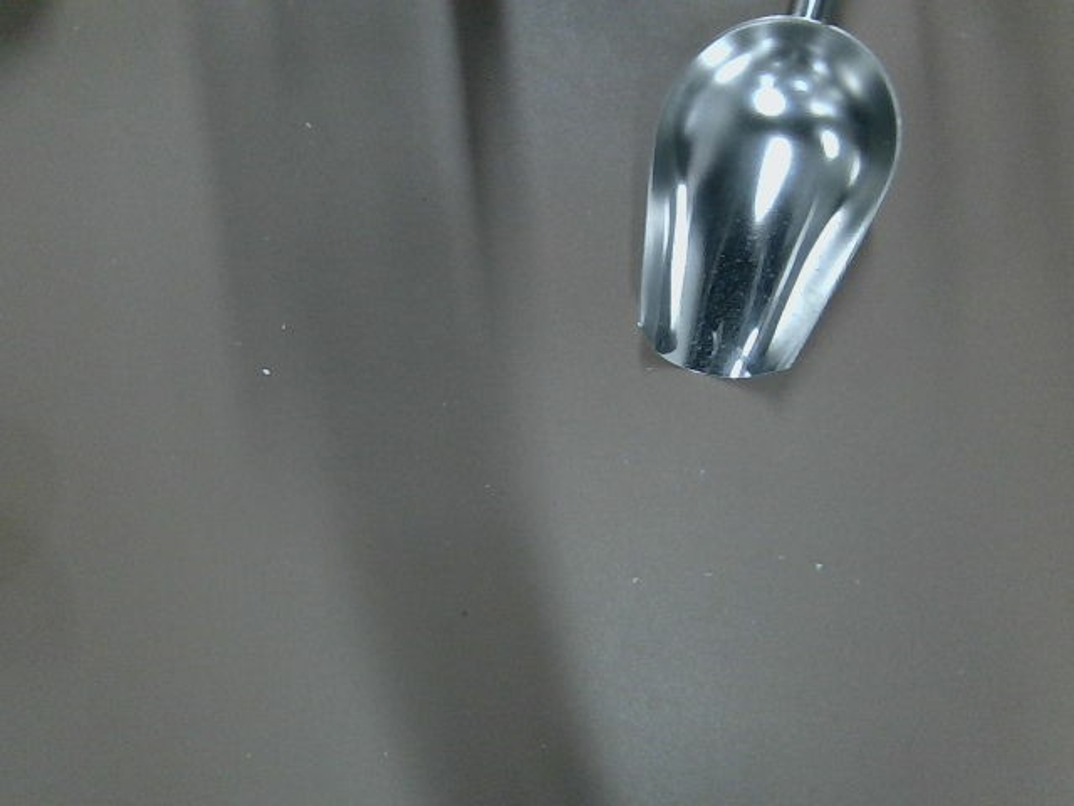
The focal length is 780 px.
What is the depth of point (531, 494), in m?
0.367
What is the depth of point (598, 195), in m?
0.357
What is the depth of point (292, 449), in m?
0.374
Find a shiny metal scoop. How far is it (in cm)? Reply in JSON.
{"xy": [777, 135], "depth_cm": 32.1}
